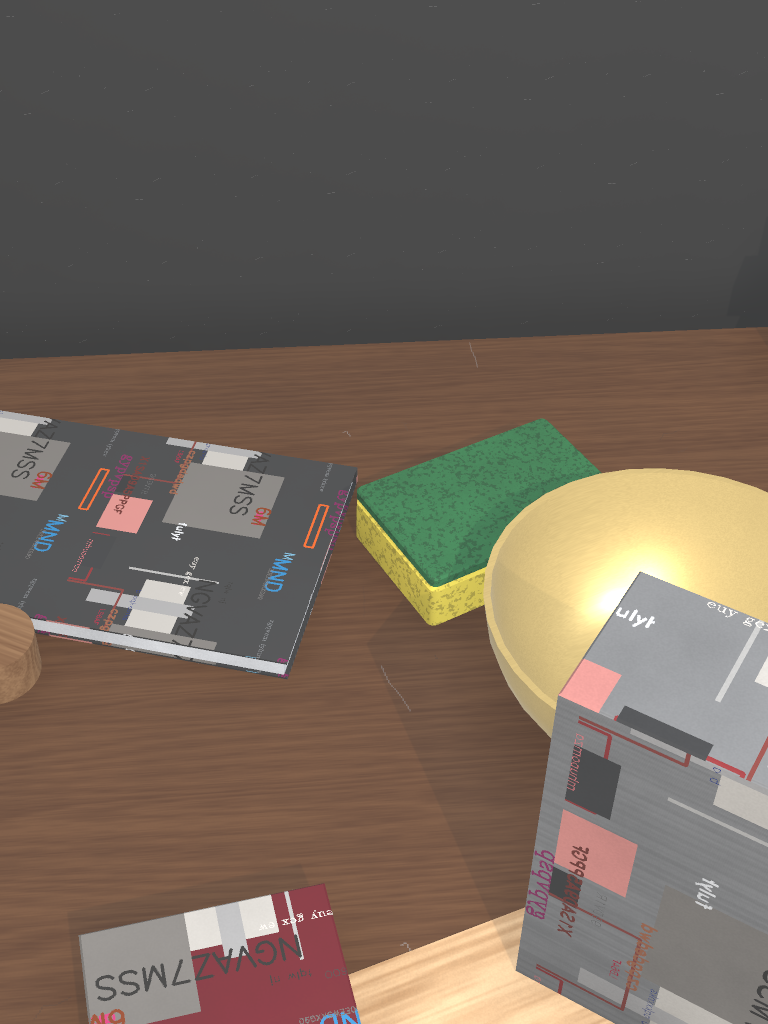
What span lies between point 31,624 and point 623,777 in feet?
0.99

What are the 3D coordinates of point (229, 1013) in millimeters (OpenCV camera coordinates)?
(-53, 171, 494)

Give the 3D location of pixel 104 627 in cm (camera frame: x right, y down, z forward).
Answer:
(-12.5, 5.2, 64.7)

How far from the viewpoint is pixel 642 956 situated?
48.8 cm

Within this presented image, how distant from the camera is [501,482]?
2.266ft

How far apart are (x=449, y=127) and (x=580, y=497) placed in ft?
0.77

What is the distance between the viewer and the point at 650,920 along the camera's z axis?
47.3 centimetres

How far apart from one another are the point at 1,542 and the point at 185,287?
204 millimetres

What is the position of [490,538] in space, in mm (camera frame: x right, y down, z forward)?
(49, 12, 662)

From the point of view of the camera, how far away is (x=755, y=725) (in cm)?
42.1

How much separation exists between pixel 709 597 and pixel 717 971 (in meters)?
0.22

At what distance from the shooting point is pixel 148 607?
657 millimetres

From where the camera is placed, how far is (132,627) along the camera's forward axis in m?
0.65

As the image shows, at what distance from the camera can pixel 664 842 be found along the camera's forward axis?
1.460 feet

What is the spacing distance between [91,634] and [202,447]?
0.424 feet

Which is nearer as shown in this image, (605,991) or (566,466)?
(605,991)

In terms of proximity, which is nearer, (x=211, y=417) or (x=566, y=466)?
(x=566, y=466)

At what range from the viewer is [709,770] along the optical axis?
414 millimetres

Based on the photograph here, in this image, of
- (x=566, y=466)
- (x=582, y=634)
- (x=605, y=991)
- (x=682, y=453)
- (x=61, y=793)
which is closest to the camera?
(x=605, y=991)

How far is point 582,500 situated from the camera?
0.65 metres

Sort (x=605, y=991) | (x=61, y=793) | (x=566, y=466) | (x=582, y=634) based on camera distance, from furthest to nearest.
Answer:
(x=566, y=466)
(x=582, y=634)
(x=61, y=793)
(x=605, y=991)

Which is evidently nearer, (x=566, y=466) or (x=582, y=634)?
(x=582, y=634)
